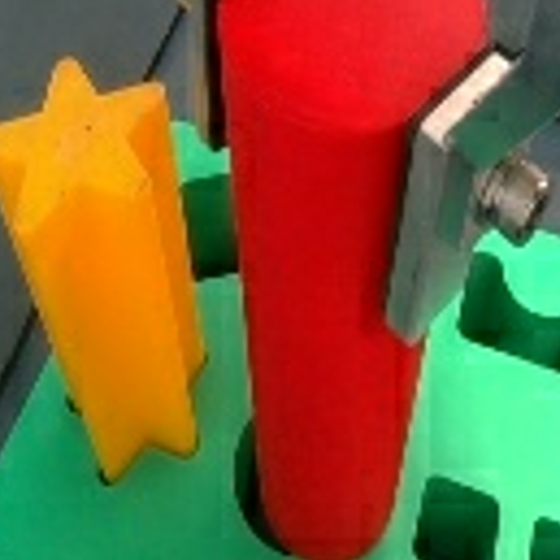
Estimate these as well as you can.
**Question:** What's the z-distance of pixel (510, 392) from the camera? Answer in millimetres. Just the number.
**Answer:** 264

**Question:** Can you tell if pixel (180, 453) is more than 610 millimetres away from the camera?
**Answer:** Nope.

**Question:** How far is pixel (245, 431) from me, looking through this camera? Answer in millimetres. Just the number.
**Answer:** 261

**Question:** How far does the camera sit from pixel (457, 553)? Answer in millimetres. Just the number.
**Answer:** 268

